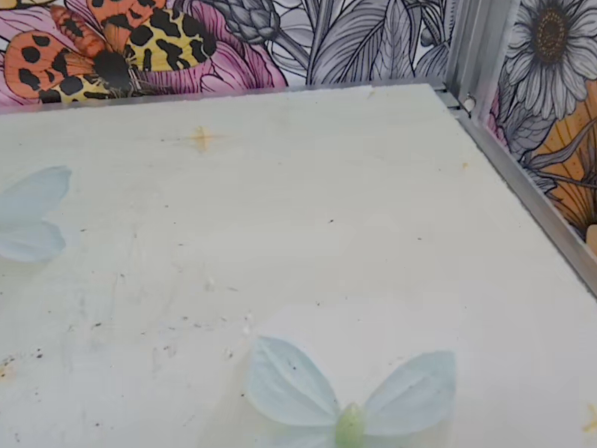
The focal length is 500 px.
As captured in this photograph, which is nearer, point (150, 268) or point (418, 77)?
point (150, 268)

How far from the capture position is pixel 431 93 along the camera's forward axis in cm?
44.4

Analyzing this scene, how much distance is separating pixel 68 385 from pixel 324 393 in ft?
0.382

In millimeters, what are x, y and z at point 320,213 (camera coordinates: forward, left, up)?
(330, -16, 4)

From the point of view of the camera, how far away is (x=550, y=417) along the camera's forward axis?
0.728ft

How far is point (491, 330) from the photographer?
0.856 ft

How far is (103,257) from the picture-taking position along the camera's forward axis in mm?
300

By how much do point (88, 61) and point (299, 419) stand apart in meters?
0.331

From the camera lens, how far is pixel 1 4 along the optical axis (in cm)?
40.4

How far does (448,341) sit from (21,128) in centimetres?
31.9

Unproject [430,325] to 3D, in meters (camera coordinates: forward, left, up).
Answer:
(0.264, -0.073, -0.053)

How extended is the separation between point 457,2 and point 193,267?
1.131ft

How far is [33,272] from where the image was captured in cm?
29.3

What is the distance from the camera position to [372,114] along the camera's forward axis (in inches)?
16.41

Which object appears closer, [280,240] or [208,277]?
[208,277]

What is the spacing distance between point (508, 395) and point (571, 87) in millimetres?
263

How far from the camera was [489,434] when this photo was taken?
0.709 ft

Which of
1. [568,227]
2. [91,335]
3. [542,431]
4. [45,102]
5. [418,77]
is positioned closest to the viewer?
[542,431]

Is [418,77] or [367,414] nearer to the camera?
[367,414]

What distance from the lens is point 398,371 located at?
9.55 inches

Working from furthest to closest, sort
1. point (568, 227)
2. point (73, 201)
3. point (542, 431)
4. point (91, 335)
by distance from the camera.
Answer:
1. point (568, 227)
2. point (73, 201)
3. point (91, 335)
4. point (542, 431)

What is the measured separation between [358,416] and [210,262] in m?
0.123

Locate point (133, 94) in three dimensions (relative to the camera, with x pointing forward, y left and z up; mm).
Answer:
(462, 132, 96)
